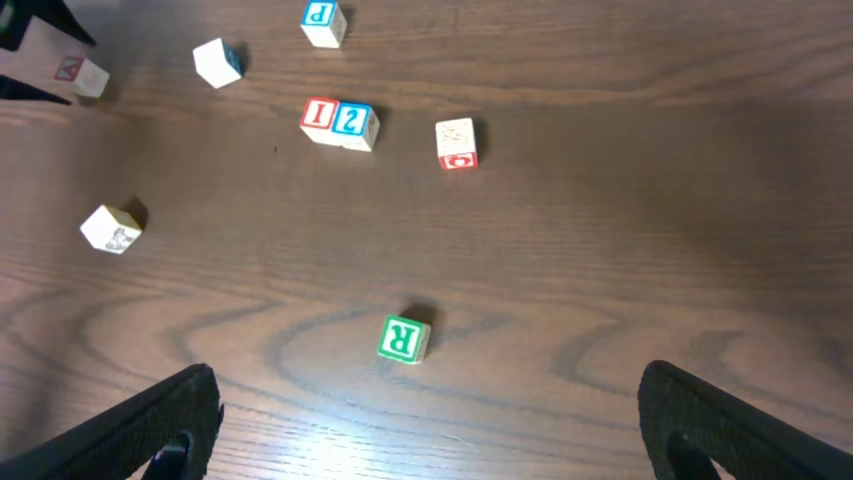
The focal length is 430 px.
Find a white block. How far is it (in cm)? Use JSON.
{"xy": [111, 228], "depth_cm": 38.9}
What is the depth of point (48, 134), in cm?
47.6
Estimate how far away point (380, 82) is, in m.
0.409
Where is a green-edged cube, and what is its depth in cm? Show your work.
Location: (404, 340)
Endpoints: (383, 334), (425, 346)
Size in pixels = sqrt((425 - 383)**2 + (346 - 334)**2) = 44 px
Actual size ~ 3.2 cm
Depth = focal length * actual size / size in pixels = 430 * 3.2 / 44 = 31.3 cm
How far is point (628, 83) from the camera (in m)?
0.360
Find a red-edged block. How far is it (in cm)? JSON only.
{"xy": [463, 160], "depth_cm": 35.1}
